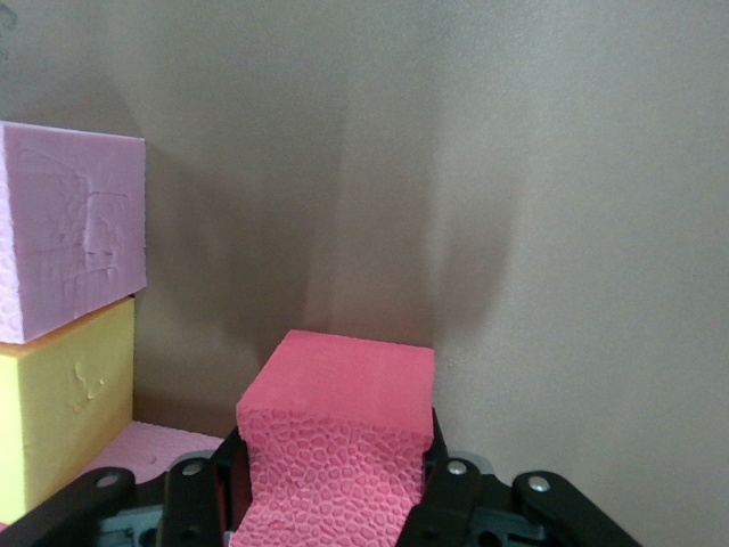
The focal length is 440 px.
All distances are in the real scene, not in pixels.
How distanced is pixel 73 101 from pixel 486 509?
0.20m

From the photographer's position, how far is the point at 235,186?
0.17 meters

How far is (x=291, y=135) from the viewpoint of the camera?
0.537 feet

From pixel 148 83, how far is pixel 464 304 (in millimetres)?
146

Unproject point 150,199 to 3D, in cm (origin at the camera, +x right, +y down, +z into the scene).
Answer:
(-8.6, -3.1, 17.4)

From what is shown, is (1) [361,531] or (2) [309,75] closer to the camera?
(1) [361,531]

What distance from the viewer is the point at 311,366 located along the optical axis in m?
0.15

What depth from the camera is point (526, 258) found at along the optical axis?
0.551 ft

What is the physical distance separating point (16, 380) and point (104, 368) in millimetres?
43

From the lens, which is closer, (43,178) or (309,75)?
(43,178)

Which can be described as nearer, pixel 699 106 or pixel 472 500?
pixel 472 500

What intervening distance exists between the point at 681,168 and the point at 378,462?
14.5cm

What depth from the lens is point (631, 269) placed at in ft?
0.54

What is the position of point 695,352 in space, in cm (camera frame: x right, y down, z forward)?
(12.8, 2.9, 17.2)

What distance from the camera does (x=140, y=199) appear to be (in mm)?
171

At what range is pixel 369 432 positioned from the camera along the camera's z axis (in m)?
0.12

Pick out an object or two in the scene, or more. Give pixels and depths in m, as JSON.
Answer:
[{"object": "pink block", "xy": [68, 228], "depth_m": 0.135}, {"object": "yellow block", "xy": [63, 411], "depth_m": 0.149}]

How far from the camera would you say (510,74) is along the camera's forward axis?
15.3 centimetres
